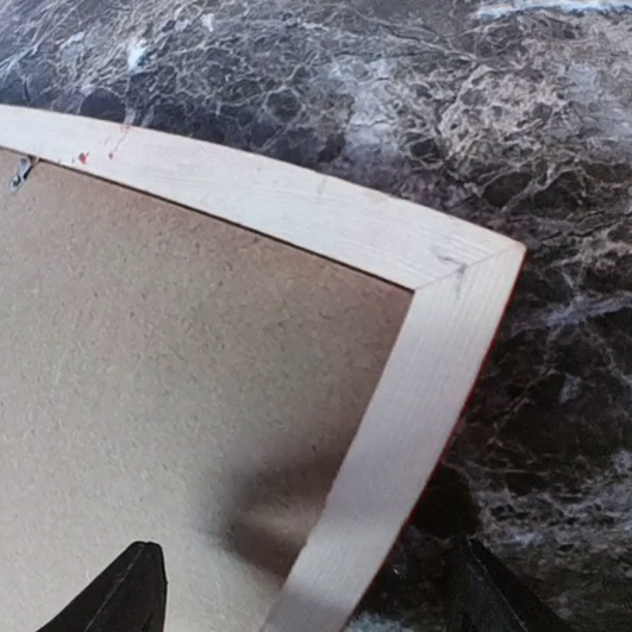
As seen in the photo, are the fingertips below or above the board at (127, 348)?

below

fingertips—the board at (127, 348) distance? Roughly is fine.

7 cm

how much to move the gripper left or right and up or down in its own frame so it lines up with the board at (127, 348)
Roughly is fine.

left by 5 cm and up by 3 cm

